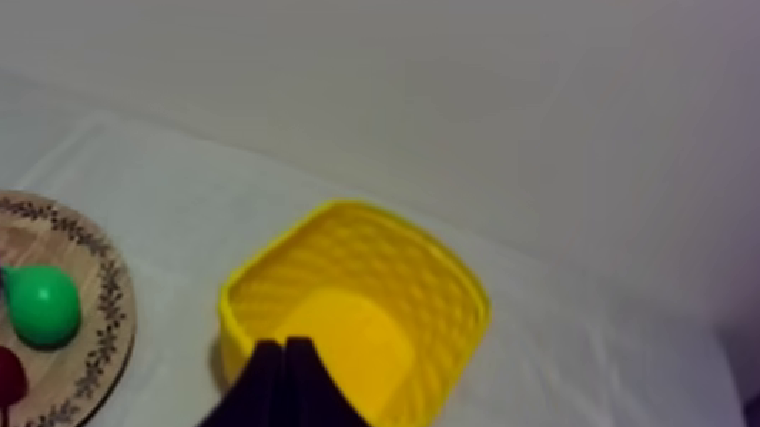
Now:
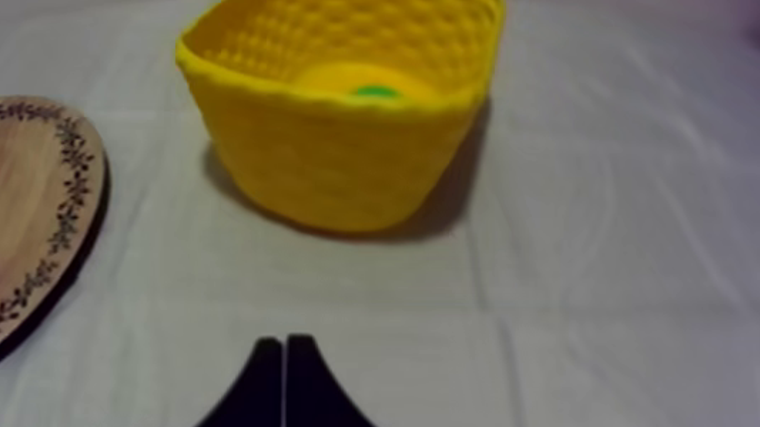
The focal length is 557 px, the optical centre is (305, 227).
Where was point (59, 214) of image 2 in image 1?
[87, 362]
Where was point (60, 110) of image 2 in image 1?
[106, 248]
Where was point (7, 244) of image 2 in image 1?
[38, 366]
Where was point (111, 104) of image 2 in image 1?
[150, 255]
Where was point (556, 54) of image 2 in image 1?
[529, 326]
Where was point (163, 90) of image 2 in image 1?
[196, 259]
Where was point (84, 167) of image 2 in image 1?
[116, 324]
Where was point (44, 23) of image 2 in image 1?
[112, 119]
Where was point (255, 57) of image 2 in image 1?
[280, 281]
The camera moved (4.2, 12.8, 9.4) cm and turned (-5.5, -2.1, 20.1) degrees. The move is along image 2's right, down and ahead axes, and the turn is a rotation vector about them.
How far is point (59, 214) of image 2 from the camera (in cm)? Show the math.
Match in image 1: (87, 362)
Lens distortion: too large to triangulate
Depth by eye ≈ 33.7 cm
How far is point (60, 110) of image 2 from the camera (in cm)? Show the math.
Match in image 1: (106, 248)
Lens distortion: too large to triangulate
Depth by eye ≈ 41.6 cm
